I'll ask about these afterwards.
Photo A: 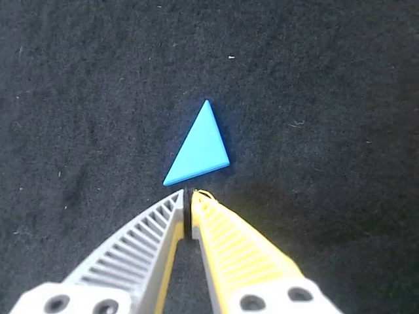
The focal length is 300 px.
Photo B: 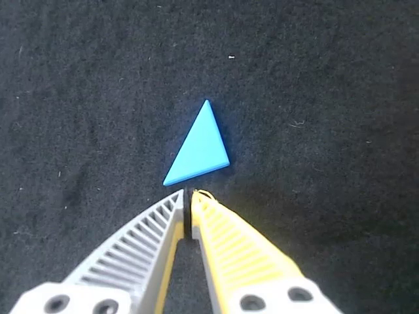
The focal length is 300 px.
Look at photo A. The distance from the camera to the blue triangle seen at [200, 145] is 5.5 in.
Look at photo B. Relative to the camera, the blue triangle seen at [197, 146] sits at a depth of 5.5 in.
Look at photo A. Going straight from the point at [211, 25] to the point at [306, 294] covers 5.4 in.
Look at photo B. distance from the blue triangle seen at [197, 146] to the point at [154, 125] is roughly 1.2 in
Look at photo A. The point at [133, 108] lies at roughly 6.3 in from the camera.
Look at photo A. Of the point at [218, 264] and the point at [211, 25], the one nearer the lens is the point at [218, 264].
